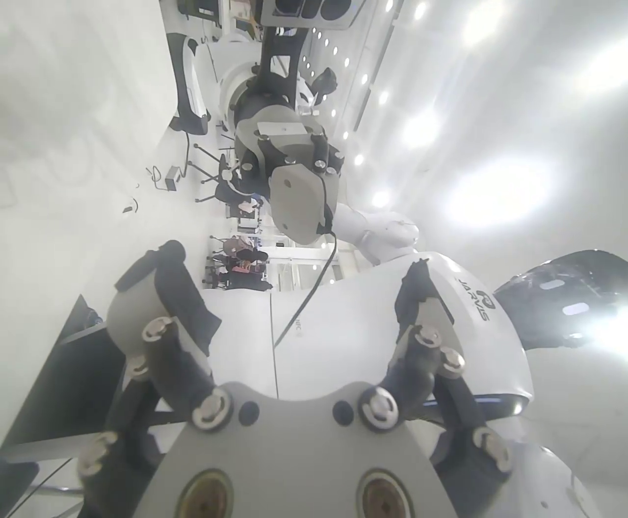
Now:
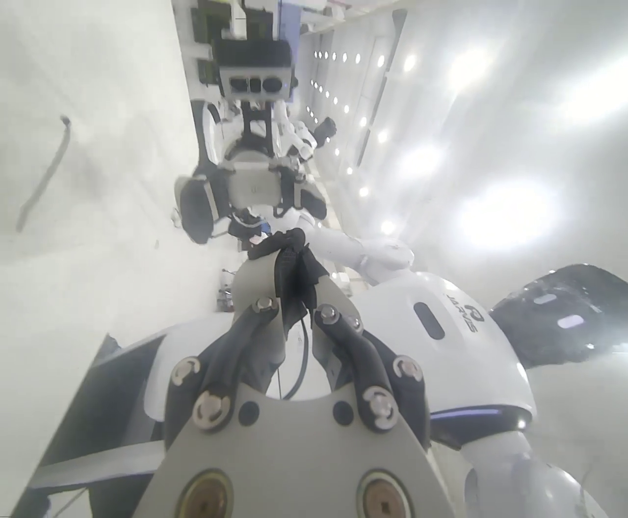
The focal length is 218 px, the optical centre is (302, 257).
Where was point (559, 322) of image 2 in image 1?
[564, 309]
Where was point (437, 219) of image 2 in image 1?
[430, 192]
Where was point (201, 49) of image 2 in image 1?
out of view
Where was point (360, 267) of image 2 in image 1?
[361, 243]
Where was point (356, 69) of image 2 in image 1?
[361, 13]
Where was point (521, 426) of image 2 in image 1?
[517, 411]
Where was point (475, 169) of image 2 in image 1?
[475, 142]
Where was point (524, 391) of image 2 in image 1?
[526, 379]
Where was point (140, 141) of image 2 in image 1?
[93, 68]
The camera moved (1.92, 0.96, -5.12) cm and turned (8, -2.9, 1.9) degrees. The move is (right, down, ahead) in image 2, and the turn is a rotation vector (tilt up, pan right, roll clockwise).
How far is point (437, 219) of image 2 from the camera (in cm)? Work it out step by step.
In image 1: (430, 192)
Lens distortion: small
Without the rotation = (430, 192) rotated by (-8, 2.9, -1.9) degrees = (439, 218)
Disparity in x = 439 - 437 = 2 px, too small to triangulate
Depth by eye ≈ 408.3 cm
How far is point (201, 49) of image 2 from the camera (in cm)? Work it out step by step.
In image 1: out of view, so can't triangulate
Depth by eye ≈ 156.4 cm
